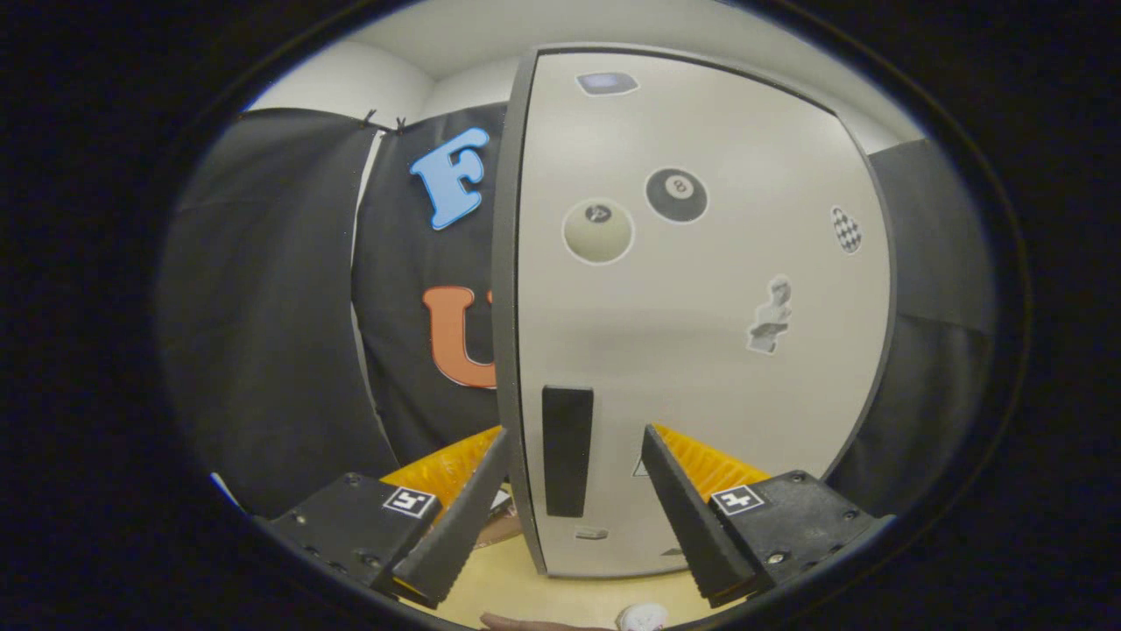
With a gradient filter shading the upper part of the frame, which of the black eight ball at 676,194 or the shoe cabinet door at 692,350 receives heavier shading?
the black eight ball
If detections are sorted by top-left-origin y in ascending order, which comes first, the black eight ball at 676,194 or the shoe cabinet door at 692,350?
the black eight ball
